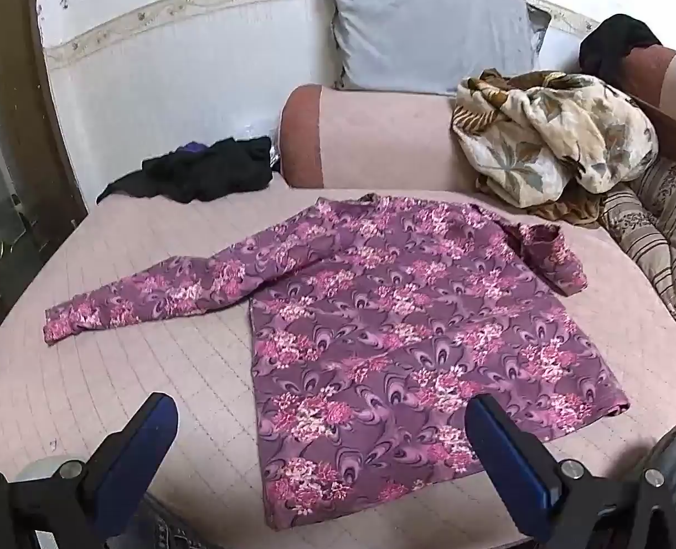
range delta the point at (401, 379) minus the point at (159, 482) (cm) ... 10
3D distance between the point at (373, 428) and the point at (133, 233) (cm) ... 66
the point at (576, 77) range from camera (cm) ... 61
